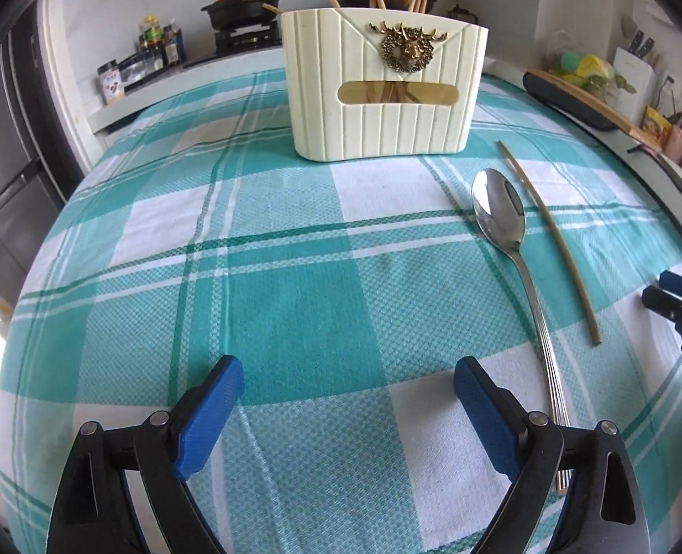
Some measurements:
- the surface at column 564, row 413 depth (from camera) (m): 0.090
- distance camera to the surface at column 294, row 327 (m): 0.128
- the surface at column 189, row 306 depth from viewpoint (m): 0.135
- dist the surface at column 564, row 413 to the surface at column 294, row 327 (m): 0.139
